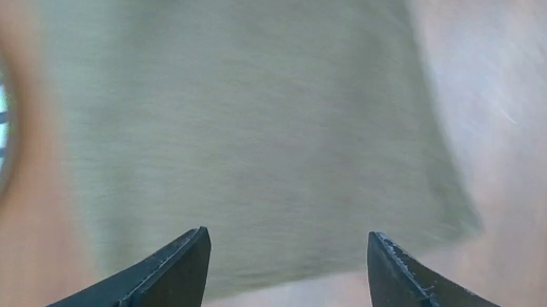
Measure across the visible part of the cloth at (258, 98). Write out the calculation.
True span ≈ 25.0 cm
Endpoints: (66, 150), (417, 56)
Span in the image = √((417 - 66)² + (150 - 56)²) = 363 px
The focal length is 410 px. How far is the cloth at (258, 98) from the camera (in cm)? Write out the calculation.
Depth = focal length · true span / span in the image = 410 · 25.0 / 363 = 28.2 cm
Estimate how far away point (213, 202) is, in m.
0.27
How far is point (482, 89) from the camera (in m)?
0.24
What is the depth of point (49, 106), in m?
0.29
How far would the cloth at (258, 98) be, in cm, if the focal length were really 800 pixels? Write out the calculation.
Depth = focal length · true span / span in the image = 800 · 25.0 / 363 = 55.1 cm
